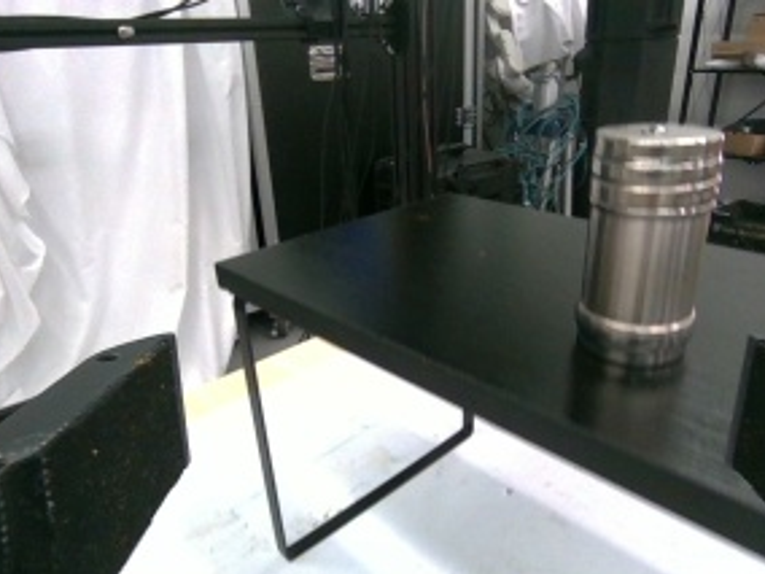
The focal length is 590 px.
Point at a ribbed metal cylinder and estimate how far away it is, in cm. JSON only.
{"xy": [650, 243], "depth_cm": 19.1}
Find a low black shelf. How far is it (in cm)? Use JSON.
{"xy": [437, 289], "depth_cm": 28.0}
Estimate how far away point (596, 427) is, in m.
0.179
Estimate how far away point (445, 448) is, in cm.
51.1
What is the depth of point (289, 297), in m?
0.280
